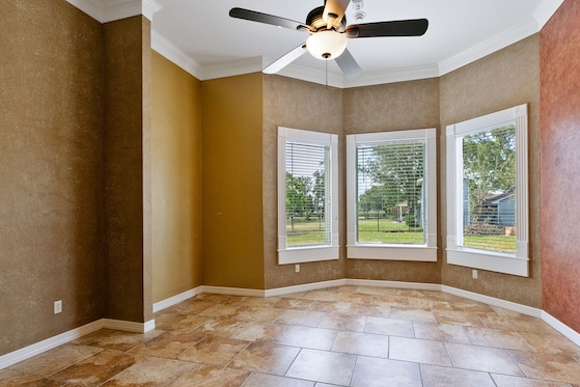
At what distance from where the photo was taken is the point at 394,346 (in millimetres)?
2961

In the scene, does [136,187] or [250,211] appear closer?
[136,187]

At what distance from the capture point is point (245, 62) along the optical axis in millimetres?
4778

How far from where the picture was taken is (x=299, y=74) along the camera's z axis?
4.98 metres

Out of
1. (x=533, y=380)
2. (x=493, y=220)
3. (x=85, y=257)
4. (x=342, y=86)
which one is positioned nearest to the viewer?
(x=533, y=380)

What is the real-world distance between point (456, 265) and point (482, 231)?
0.63 meters

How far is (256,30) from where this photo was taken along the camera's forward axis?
4.00m

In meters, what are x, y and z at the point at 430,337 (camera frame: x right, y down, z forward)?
(1.39, 1.43, 3.13)

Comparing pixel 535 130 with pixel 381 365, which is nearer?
pixel 381 365

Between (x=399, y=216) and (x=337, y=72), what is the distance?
2482mm

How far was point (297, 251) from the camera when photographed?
15.9 feet

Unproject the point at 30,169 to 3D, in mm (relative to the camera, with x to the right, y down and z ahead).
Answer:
(-2247, -203, 2877)

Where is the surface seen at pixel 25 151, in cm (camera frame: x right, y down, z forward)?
(-226, -35, 284)

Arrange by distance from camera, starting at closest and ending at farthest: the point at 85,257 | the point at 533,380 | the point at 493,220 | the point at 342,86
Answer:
the point at 533,380 < the point at 85,257 < the point at 493,220 < the point at 342,86

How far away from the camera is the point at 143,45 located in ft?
11.3

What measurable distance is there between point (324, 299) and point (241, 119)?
112 inches

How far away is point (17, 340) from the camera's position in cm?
274

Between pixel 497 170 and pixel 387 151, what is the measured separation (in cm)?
156

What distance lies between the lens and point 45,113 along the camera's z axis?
119 inches

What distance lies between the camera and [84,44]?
339 cm

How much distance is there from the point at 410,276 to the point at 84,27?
521 centimetres

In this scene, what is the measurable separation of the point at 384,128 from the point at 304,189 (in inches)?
63.4

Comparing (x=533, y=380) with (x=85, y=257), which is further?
(x=85, y=257)
